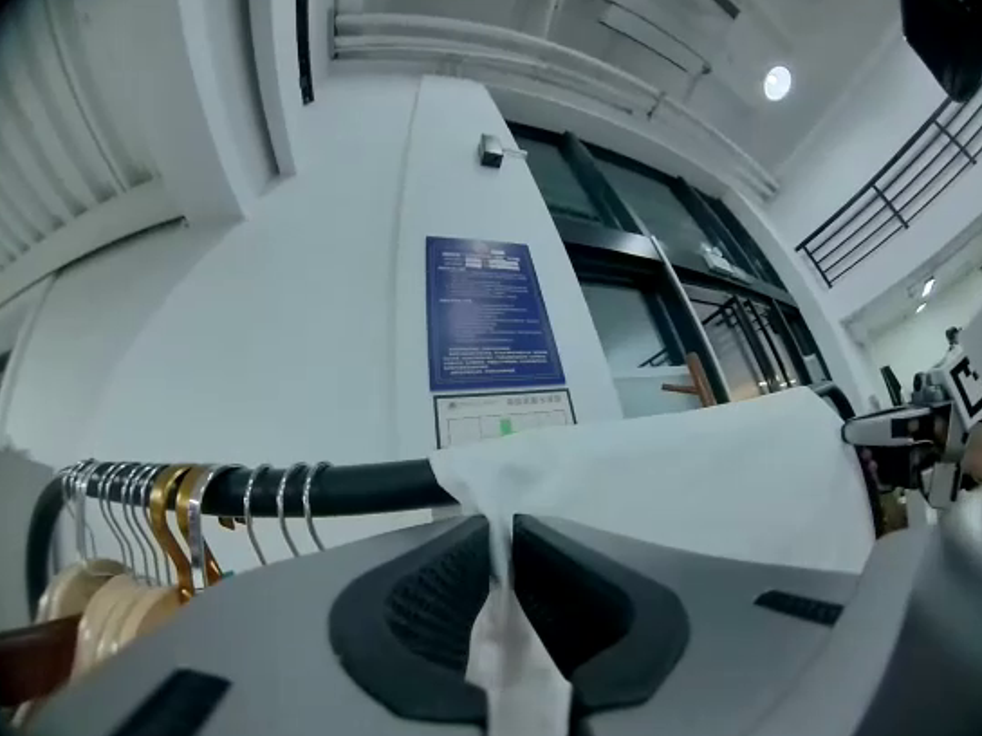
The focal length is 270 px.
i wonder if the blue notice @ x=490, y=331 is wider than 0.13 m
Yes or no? Yes
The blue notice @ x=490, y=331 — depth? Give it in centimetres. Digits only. 61.1
